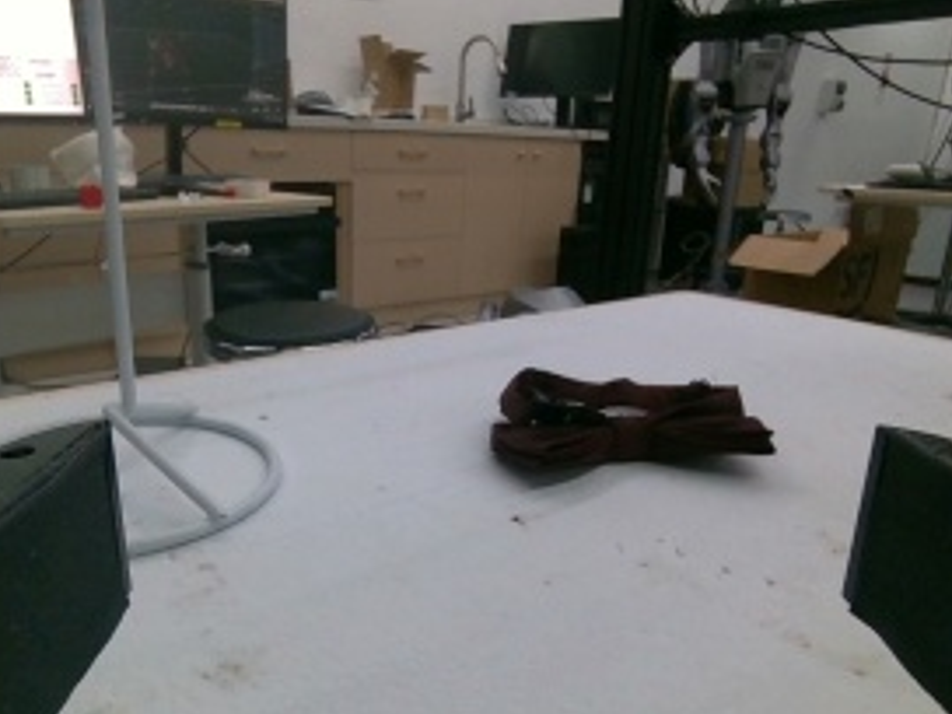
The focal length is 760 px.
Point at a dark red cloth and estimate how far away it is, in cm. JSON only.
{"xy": [575, 421], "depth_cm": 34.3}
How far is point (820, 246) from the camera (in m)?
2.148
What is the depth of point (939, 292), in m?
3.550
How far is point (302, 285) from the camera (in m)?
2.892
